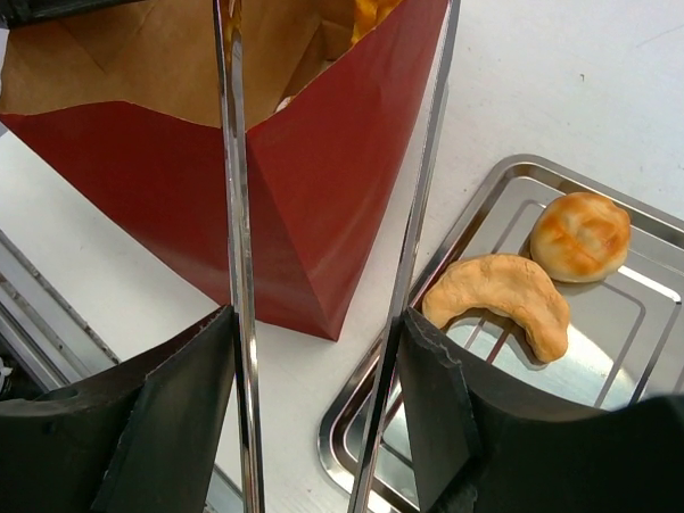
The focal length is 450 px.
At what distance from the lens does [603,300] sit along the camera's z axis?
38.3 cm

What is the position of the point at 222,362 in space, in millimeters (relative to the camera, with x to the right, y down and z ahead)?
(-35, 31, 127)

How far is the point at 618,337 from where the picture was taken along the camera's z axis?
369 mm

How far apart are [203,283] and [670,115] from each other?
0.482 m

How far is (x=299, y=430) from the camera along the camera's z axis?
0.365 meters

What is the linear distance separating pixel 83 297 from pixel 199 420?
0.401m

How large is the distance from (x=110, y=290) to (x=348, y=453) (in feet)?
0.919

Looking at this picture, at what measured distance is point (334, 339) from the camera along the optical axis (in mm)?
384

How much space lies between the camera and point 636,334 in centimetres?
36.7

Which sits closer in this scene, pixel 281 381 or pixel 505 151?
pixel 281 381

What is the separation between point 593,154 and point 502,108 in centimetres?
10.3

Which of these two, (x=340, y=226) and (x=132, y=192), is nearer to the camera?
(x=132, y=192)

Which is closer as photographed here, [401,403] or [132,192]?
[132,192]

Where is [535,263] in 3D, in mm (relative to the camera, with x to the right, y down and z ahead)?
(154, 6, 356)

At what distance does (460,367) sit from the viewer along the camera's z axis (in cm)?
9.3

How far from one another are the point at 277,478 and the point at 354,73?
1.011 feet

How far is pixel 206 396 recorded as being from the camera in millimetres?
112

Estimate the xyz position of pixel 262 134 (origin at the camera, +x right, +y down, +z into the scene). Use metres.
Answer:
(-0.029, -0.044, 0.163)

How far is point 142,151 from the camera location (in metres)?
0.183

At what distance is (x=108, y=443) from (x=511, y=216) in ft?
1.359

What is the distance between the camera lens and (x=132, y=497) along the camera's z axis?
72 millimetres

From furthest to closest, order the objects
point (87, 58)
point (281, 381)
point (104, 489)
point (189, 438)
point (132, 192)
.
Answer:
point (281, 381)
point (87, 58)
point (132, 192)
point (189, 438)
point (104, 489)

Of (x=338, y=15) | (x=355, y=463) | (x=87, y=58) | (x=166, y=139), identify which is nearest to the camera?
(x=166, y=139)
